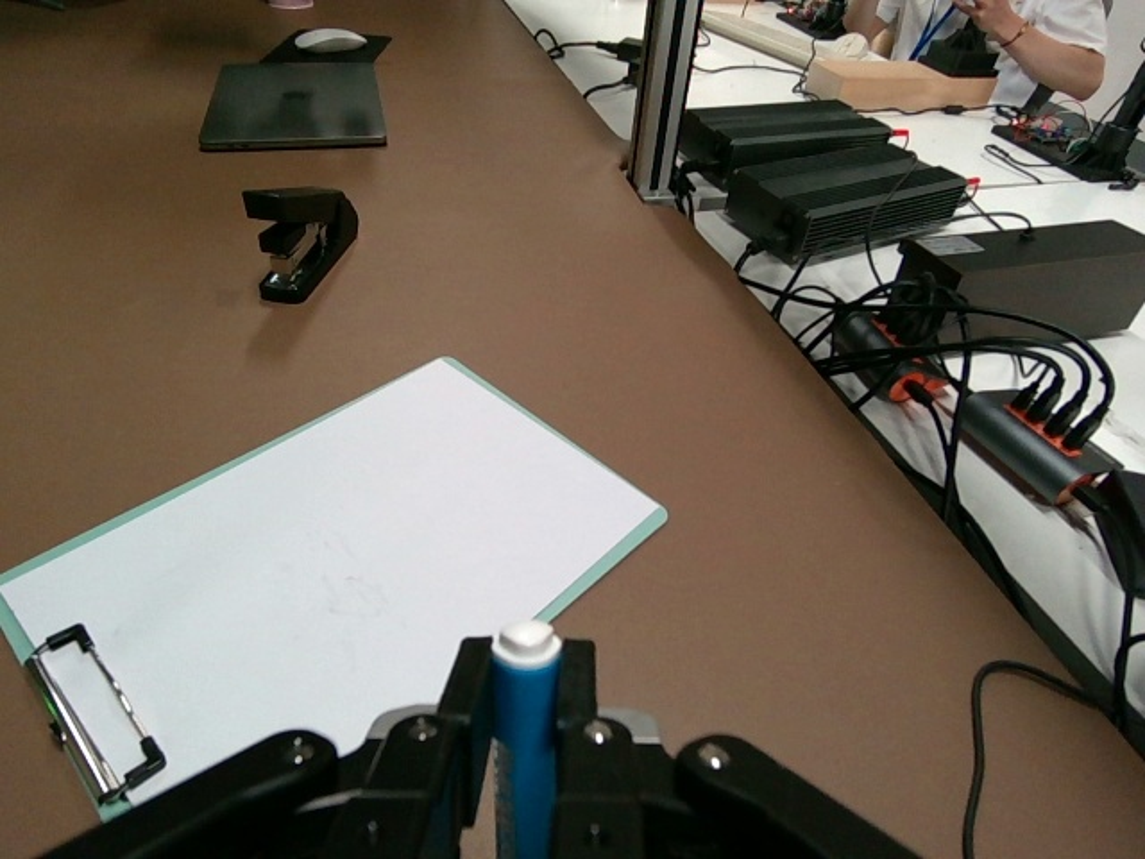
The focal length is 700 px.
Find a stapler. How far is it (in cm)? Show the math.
Pixel: (312, 231)
Edges: (300, 188), (300, 301)
Apparent span = 301 - 188 = 113 px
Physical span ~ 9.0 cm
Distance = focal length * physical span / apparent span = 700 * 9.0 / 113 = 55.8 cm
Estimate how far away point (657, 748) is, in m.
0.123
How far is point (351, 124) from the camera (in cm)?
85.9
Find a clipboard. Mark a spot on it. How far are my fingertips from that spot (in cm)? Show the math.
Where the fingertips would meet: pixel (531, 685), depth ~ 16.4 cm
Clipboard: pixel (299, 589), depth ~ 37.1 cm
Forward = object depth - fingertip depth = 37.1 - 16.4 = 20.7 cm
Right of the fingertips ~ -13.8 cm
Down from the fingertips ~ 2.5 cm
Distance = sqrt(forward**2 + right**2 + down**2) = sqrt(20.7**2 + (-13.8)**2 + 2.5**2) = 25.0 cm
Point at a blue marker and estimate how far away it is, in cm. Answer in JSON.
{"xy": [526, 648], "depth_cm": 14.6}
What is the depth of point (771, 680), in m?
0.354
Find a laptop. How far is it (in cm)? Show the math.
Pixel: (269, 106)
Edges: (209, 108), (380, 102)
Apparent span = sqrt((380 - 209)**2 + (108 - 102)**2) = 171 px
Physical span ~ 21.2 cm
Distance = focal length * physical span / apparent span = 700 * 21.2 / 171 = 86.8 cm
